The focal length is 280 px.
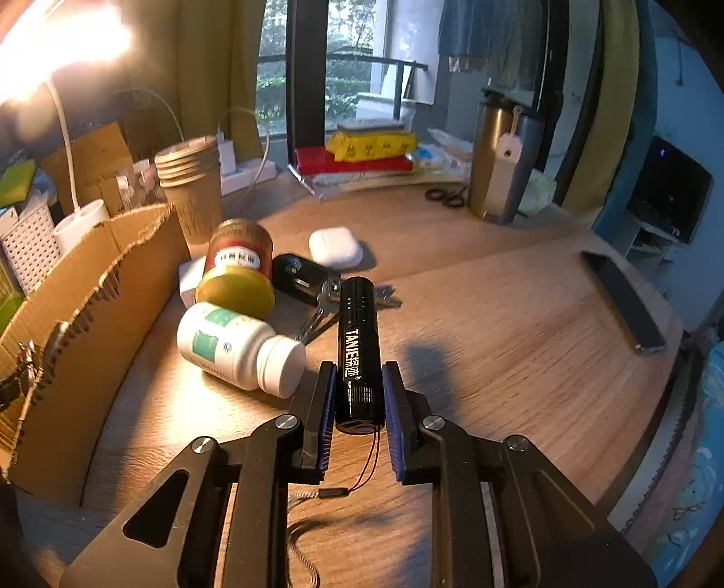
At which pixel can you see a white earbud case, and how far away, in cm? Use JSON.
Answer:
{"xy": [336, 247], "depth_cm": 24.2}

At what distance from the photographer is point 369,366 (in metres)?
0.118

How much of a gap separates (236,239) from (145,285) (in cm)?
8.6

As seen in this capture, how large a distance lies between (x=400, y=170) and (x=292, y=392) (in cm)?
38.0

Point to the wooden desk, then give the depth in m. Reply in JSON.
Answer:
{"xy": [498, 326], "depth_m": 0.205}

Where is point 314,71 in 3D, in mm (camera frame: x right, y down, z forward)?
(-85, -445, 415)

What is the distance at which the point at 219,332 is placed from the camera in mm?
142

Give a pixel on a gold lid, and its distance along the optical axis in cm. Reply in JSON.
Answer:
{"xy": [237, 272], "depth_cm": 16.4}

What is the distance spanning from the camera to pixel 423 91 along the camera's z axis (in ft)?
5.632

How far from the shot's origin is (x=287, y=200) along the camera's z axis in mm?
364

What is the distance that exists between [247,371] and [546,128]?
3.655ft

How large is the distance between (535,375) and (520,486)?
0.151 m

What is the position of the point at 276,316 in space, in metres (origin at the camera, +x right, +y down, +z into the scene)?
(-0.062, 0.015, 0.208)

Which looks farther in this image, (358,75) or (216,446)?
(358,75)

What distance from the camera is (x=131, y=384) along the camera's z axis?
0.486 ft

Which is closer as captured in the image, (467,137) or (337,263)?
(337,263)

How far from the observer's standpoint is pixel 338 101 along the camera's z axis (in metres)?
2.216

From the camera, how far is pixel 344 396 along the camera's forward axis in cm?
10.9

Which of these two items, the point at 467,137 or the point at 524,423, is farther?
the point at 467,137

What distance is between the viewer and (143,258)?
6.43 inches
